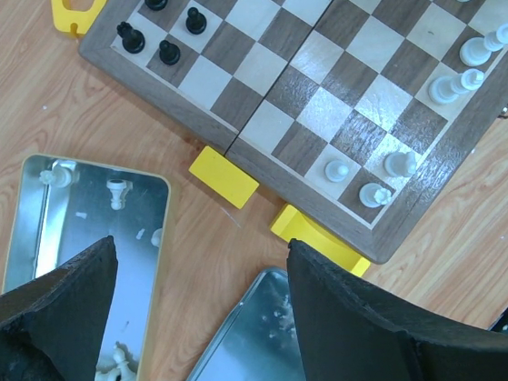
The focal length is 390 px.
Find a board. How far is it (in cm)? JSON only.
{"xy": [317, 57], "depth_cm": 28.7}
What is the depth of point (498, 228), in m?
0.302
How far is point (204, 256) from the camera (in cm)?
32.8
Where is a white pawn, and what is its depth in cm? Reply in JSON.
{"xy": [480, 46], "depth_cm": 26.5}
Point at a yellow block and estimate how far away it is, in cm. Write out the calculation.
Position in the image: (213, 168)
Endpoints: (197, 157), (250, 197)
Span in the image = sqrt((250 - 197)**2 + (197 - 157)**2) = 66 px
True span ~ 5.0 cm
Depth = focal length * true span / span in the image = 390 * 5.0 / 66 = 29.5 cm
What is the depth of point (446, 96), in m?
0.269
